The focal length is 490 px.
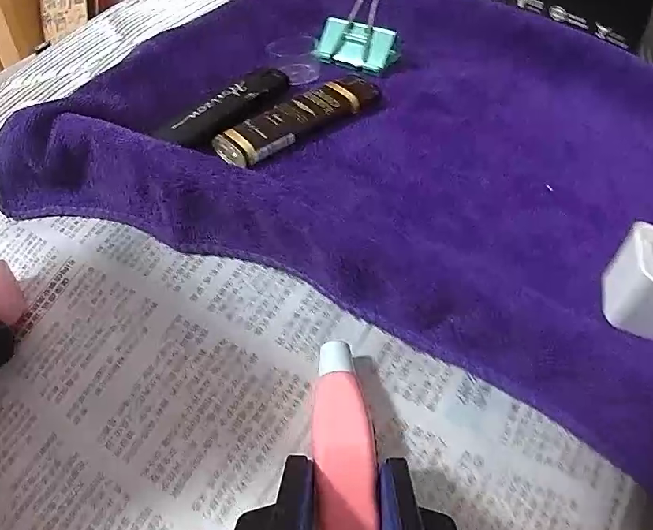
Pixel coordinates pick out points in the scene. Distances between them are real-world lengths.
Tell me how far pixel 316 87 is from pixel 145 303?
140 mm

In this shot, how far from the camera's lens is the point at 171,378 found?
145 millimetres

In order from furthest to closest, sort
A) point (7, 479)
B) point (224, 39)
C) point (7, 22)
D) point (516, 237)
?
point (7, 22), point (224, 39), point (516, 237), point (7, 479)

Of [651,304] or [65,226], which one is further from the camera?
[65,226]

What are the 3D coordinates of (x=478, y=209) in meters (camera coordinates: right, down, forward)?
(0.058, -0.023, 0.179)

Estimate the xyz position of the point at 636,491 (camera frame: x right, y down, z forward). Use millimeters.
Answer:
(95, 65, 113)

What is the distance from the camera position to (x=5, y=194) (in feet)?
0.620

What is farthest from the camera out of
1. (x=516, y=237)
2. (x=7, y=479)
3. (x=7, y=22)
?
(x=7, y=22)

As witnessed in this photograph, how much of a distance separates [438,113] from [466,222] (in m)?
0.073

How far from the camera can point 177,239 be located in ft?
0.561

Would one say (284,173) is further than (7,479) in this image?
Yes

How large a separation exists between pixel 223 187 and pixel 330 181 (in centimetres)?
5.5

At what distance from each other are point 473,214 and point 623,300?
0.065m

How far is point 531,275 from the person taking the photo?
159 mm

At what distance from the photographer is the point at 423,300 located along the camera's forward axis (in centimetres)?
12.8

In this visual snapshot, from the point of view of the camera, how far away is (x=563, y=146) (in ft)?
0.680

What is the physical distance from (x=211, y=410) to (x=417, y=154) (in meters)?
0.132

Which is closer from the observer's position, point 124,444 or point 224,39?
point 124,444

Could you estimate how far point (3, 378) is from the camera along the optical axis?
0.477ft

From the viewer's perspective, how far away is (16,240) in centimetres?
19.0

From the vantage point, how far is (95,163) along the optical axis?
0.176 metres

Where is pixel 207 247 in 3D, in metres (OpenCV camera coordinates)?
(-0.042, -0.007, 0.169)

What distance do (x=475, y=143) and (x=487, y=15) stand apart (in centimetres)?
10.6
